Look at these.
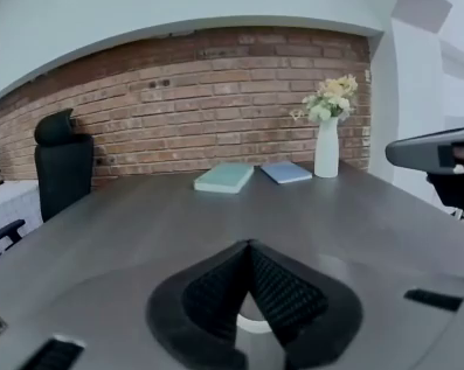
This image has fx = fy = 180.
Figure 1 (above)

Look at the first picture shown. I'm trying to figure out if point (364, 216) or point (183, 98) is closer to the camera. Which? Point (364, 216).
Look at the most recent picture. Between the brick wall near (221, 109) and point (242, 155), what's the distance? 24.7 cm.
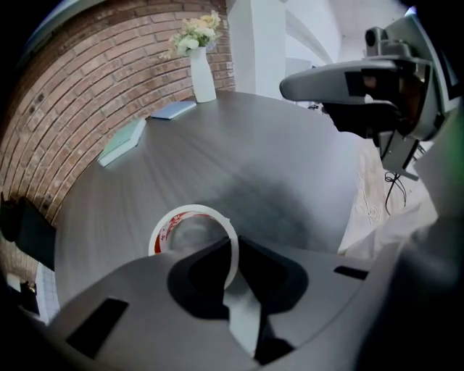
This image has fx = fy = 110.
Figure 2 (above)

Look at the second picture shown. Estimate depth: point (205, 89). 38.3 cm.
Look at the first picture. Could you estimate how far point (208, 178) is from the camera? 67.3 cm.
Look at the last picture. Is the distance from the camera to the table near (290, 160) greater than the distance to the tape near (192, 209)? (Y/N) Y.
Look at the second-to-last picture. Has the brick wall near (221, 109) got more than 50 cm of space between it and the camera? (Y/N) Y.
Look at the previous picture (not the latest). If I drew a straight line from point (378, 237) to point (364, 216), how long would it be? 8.8 cm.
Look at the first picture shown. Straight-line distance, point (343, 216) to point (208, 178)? 47.1 cm.
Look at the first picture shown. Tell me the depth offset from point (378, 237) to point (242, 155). 54.3 cm.
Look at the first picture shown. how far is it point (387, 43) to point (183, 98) 104.4 cm.
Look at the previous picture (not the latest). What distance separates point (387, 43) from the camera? 48.8 cm.
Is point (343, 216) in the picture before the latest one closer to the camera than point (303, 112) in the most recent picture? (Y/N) N.
